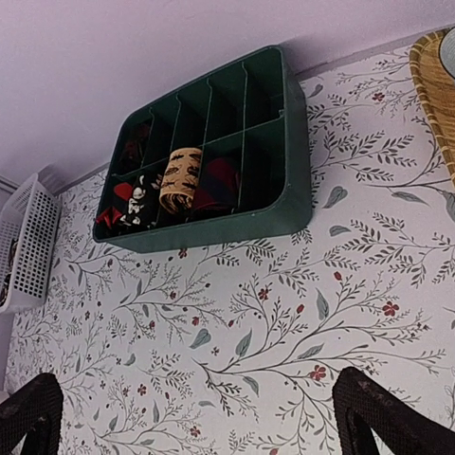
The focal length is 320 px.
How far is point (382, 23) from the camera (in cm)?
32.6
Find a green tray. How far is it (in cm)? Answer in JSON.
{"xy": [244, 122], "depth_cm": 36.0}
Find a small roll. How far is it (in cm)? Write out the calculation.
Position in the image: (180, 179)
Edge pixels: (171, 213), (190, 148)
Size in the image = sqrt((190 - 171)^2 + (213 - 148)^2) = 68 px
Real size: about 8.6 cm
Distance from the camera = focal length * real size / size in the image = 320 * 8.6 / 68 = 40.5 cm
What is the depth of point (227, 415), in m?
0.31
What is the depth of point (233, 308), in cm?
36.0
